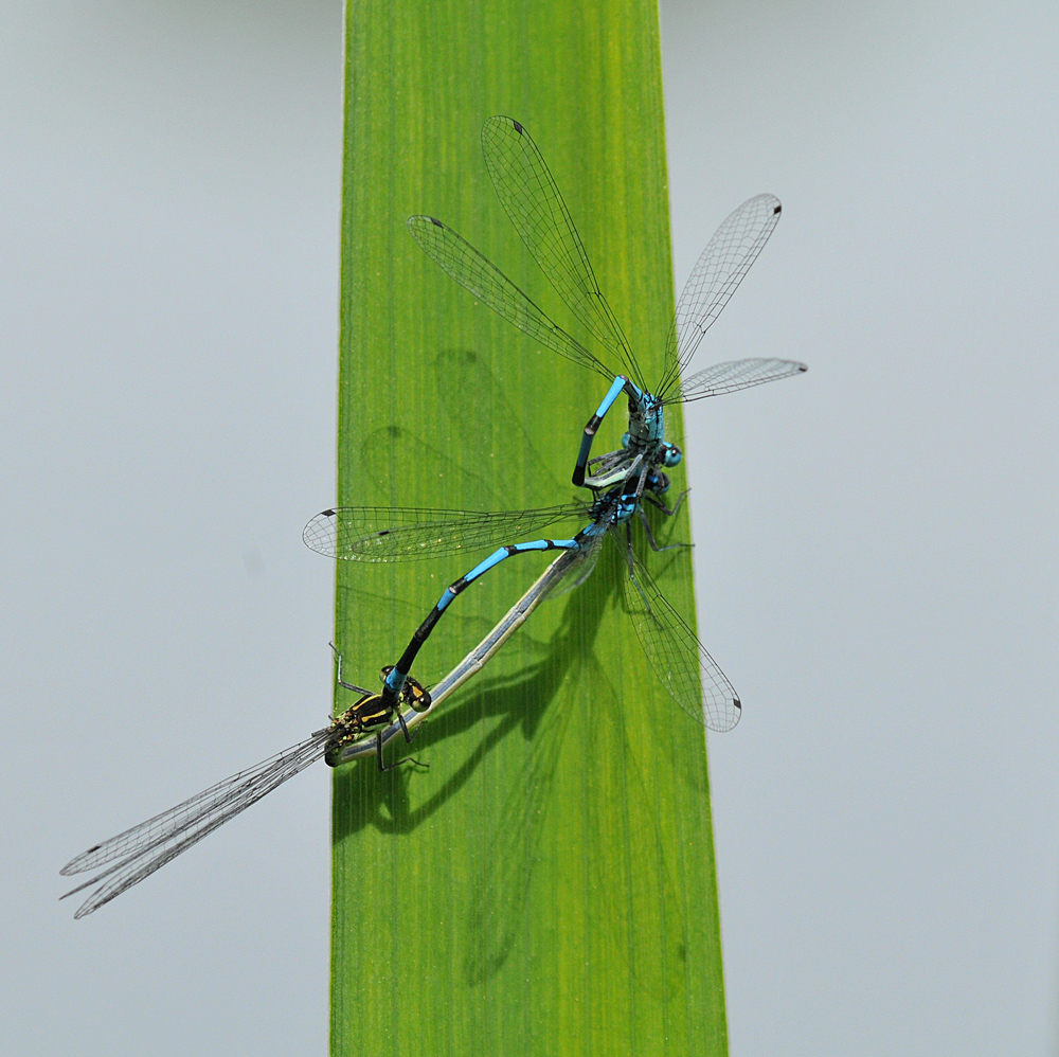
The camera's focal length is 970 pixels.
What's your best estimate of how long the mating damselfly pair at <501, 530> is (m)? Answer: 0.065 metres.
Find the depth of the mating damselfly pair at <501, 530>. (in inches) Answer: 2.6 inches.
